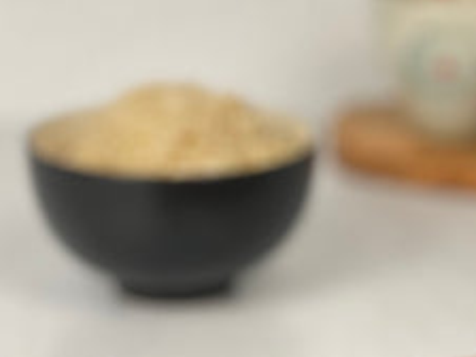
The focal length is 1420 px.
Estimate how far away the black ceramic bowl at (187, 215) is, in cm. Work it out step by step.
Opposite edges: (30, 177), (312, 179)
Physical size ≈ 10.2 cm
Apparent size = √((312 − 30)² + (179 − 177)²) = 282 px
Distance = focal length × physical size ÷ apparent size = 1420 × 10.2 ÷ 282 = 51.4 cm
